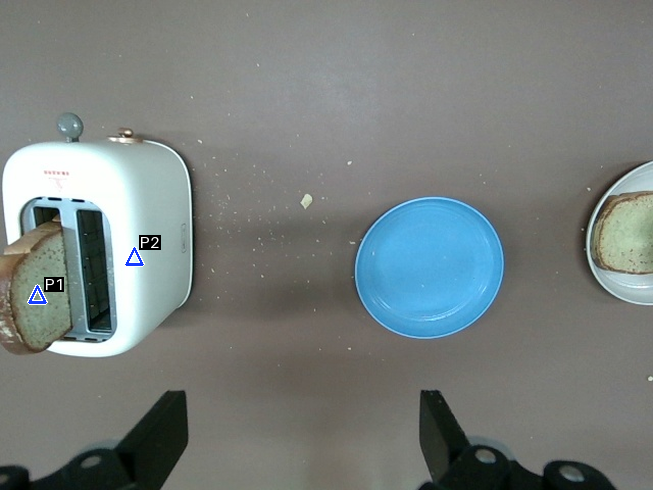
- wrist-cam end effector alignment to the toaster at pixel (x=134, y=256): Left: 18.5 cm, up: 3.5 cm
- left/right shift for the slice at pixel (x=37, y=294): Left: 25.5 cm
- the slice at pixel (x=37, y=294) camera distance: 35.4 cm
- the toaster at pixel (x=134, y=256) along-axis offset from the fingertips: 23.1 cm
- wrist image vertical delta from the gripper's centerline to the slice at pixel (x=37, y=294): Up: 0.5 cm
